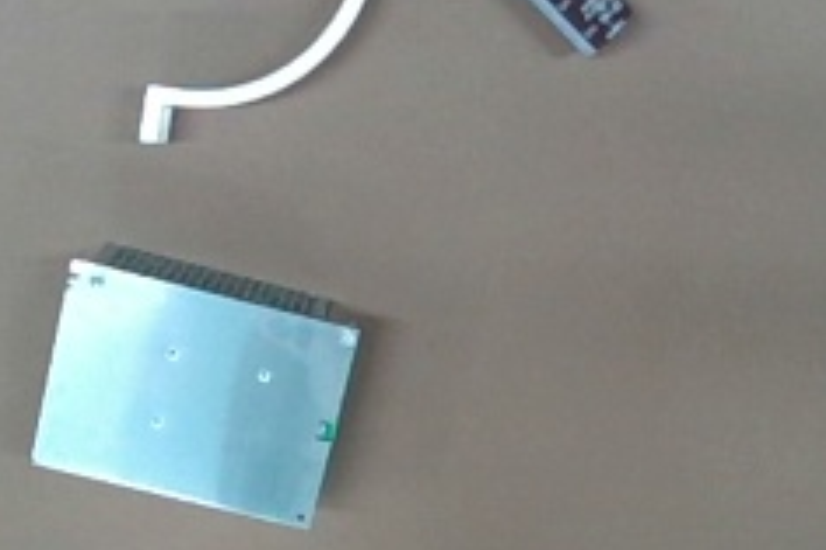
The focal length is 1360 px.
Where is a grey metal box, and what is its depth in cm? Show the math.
Location: (194, 383)
Edge pixels: (53, 350), (336, 417)
Apparent size = √((336 − 53)² + (417 − 350)²) = 291 px
True size ≈ 12.9 cm
Distance = focal length × true size ÷ apparent size = 1360 × 12.9 ÷ 291 = 60.3 cm
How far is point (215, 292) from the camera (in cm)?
60.2
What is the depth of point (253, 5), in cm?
61.1
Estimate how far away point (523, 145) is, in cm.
62.2
